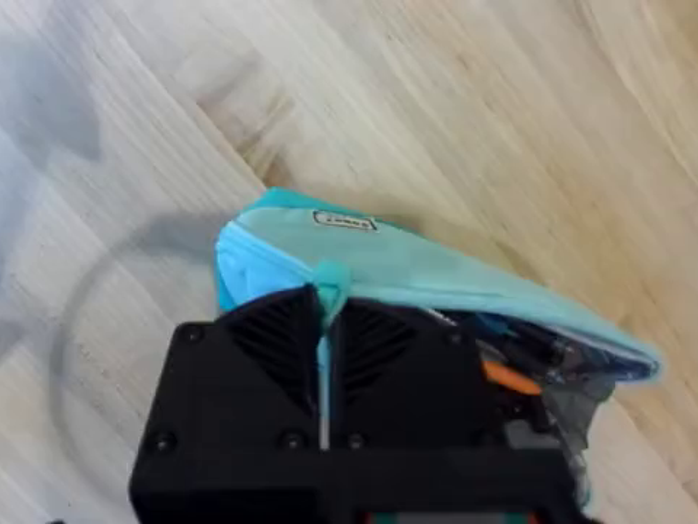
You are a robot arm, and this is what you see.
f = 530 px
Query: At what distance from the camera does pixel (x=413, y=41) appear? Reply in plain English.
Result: Its depth is about 32.9 cm.
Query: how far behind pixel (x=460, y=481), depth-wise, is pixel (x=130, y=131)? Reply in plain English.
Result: Close to 19.3 cm.
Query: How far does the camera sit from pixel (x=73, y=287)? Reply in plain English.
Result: 29.0 cm.
